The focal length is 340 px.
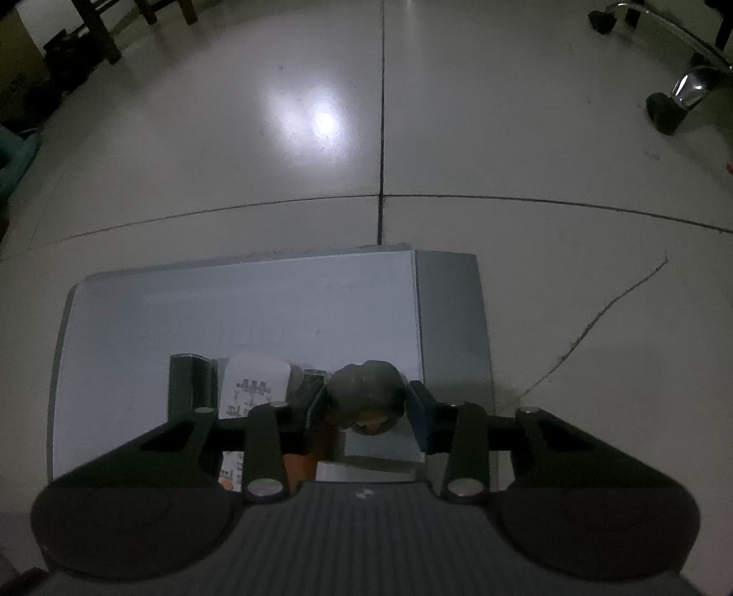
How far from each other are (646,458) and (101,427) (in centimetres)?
45.8

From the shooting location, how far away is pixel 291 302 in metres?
0.245

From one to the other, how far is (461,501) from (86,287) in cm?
40.8

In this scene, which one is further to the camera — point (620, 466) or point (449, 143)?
point (449, 143)

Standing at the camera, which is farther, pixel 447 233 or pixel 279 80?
pixel 279 80

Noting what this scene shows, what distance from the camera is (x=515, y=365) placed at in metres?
0.221

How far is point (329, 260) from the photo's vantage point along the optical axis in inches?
10.10

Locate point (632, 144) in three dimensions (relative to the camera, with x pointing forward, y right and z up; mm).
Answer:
(287, 319, 202)

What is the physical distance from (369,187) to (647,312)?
10.60 inches

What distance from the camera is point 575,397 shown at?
0.208 metres

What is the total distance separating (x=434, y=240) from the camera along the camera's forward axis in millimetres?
261

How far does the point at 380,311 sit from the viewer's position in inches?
9.27

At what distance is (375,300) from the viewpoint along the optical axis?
0.239m

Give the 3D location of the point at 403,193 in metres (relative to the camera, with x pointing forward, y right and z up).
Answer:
(0.281, 0.028, 0.100)

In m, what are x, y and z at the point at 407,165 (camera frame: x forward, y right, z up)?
(0.293, 0.034, 0.132)

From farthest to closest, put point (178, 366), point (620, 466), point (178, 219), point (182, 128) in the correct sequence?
point (182, 128) > point (178, 219) > point (178, 366) > point (620, 466)

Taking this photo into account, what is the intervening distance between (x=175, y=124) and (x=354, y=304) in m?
0.399

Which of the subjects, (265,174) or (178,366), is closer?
(178,366)

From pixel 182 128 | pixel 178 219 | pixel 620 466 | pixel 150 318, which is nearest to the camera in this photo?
pixel 620 466

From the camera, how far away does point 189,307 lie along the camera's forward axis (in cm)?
25.4

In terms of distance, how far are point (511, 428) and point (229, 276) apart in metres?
0.240

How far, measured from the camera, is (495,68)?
349mm

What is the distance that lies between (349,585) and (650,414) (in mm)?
278
